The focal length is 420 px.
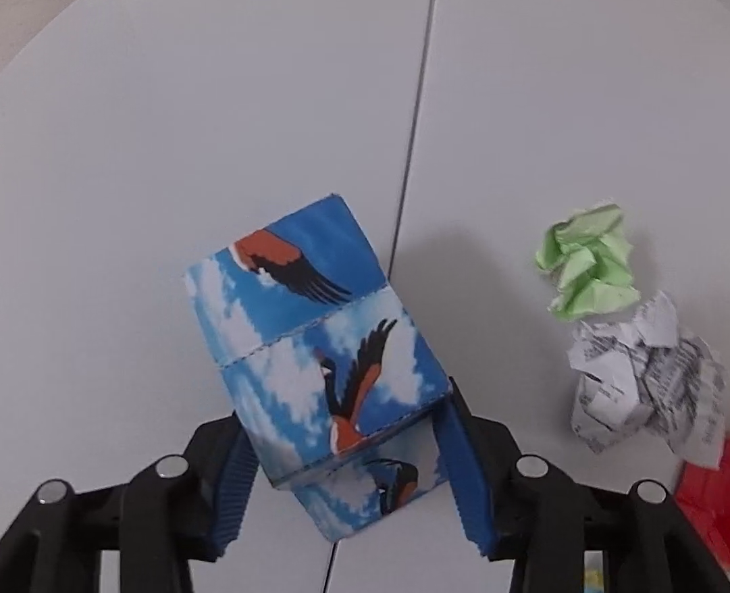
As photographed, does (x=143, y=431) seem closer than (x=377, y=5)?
Yes

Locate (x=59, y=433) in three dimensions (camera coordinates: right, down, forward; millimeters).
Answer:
(-107, 49, 112)

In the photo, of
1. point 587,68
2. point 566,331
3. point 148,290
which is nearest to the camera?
point 148,290

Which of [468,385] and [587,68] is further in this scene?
[587,68]

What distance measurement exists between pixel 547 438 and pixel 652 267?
0.100m

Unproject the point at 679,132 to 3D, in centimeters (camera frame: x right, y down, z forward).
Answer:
(19.4, -9.9, 18.6)

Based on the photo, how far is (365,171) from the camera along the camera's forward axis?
5.64 inches

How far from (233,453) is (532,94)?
184 millimetres

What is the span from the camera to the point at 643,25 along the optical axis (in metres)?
0.197

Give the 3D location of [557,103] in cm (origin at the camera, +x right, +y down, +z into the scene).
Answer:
(9.2, -9.0, 16.6)

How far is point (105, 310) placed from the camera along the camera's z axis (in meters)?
0.121

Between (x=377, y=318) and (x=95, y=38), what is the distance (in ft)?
0.571

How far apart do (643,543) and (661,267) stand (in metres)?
0.161

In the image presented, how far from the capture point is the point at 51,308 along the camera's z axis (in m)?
0.116

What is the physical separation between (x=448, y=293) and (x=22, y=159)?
0.584ft

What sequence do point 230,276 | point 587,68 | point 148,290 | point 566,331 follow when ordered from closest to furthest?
point 230,276, point 148,290, point 566,331, point 587,68

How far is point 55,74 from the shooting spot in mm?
124

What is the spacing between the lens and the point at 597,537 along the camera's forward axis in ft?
0.210

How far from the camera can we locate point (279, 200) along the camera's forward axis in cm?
13.6

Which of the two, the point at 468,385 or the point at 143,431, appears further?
the point at 468,385

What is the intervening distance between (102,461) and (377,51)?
0.189m

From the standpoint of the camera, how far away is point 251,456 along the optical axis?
9.8 centimetres

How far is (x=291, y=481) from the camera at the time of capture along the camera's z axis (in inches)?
3.60
